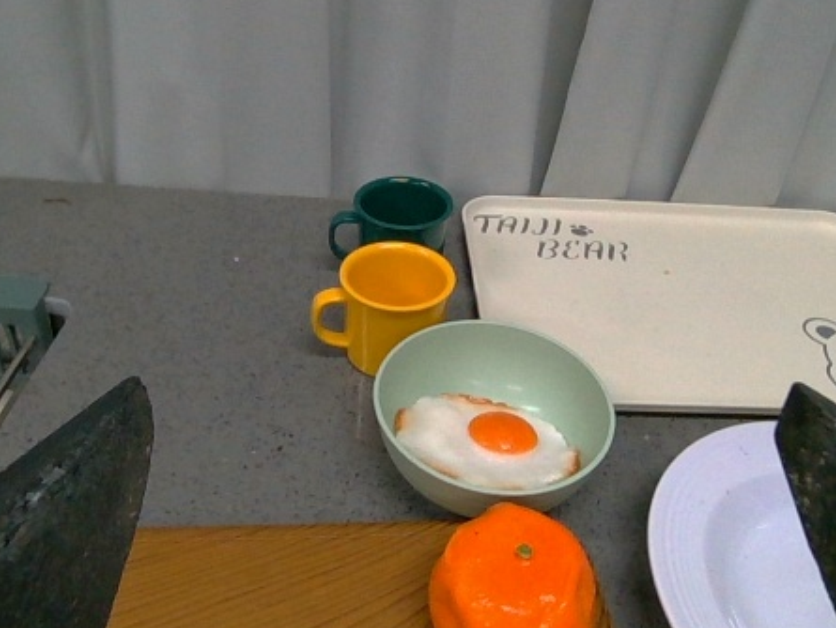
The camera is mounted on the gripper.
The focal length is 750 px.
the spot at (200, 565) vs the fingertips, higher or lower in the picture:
lower
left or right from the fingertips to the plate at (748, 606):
right
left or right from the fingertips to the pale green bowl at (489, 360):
right
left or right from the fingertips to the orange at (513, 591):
right
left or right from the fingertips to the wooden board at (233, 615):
left
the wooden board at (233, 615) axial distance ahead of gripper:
14.6 cm
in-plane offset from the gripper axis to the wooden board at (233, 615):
8.4 cm left, then 25.3 cm down
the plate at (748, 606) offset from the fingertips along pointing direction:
16.5 cm
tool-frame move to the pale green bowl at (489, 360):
5.5 cm right, then 22.6 cm down, then 31.0 cm forward
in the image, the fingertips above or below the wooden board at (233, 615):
above
